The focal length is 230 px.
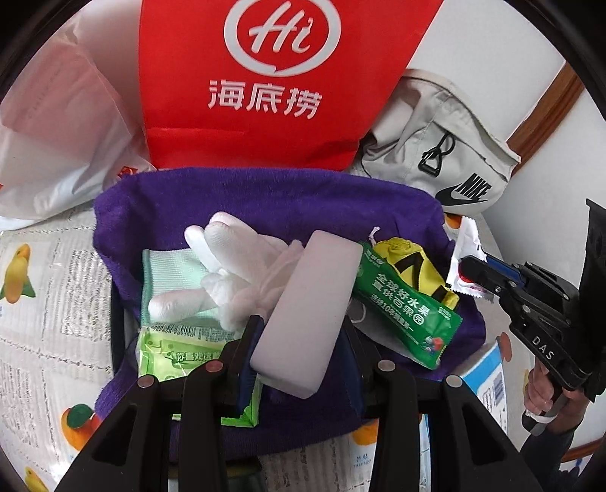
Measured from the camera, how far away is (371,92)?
16.1 centimetres

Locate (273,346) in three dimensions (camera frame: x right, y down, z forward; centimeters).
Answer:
(-1.0, 3.3, 8.8)

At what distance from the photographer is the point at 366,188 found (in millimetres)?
237

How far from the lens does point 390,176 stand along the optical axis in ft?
0.885

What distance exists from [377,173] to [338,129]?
0.358 ft

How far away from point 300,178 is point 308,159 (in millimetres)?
38

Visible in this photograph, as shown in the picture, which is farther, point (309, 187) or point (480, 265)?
point (309, 187)

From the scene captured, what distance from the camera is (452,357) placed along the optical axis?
0.572 feet

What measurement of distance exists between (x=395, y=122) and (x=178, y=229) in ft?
0.859

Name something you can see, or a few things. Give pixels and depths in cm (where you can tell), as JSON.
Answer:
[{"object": "pale green cloth", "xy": [171, 273], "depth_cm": 14.8}, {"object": "white foam block", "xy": [311, 310], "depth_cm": 9.7}, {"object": "blue-and-white box", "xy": [489, 379]}, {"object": "dark green snack pack", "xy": [405, 314], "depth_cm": 17.8}, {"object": "purple towel", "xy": [265, 204], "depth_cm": 20.7}, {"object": "light green wipes pack", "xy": [178, 363], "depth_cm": 9.9}]

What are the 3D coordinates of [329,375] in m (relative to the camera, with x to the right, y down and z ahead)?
(0.023, 0.084, 0.160)

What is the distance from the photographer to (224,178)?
18.0 centimetres

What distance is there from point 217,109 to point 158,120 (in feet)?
0.192

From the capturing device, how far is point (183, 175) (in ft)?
0.541

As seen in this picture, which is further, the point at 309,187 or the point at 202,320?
the point at 309,187

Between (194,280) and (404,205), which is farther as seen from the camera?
(404,205)

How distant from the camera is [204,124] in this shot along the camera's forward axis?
171mm

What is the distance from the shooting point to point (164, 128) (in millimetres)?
164
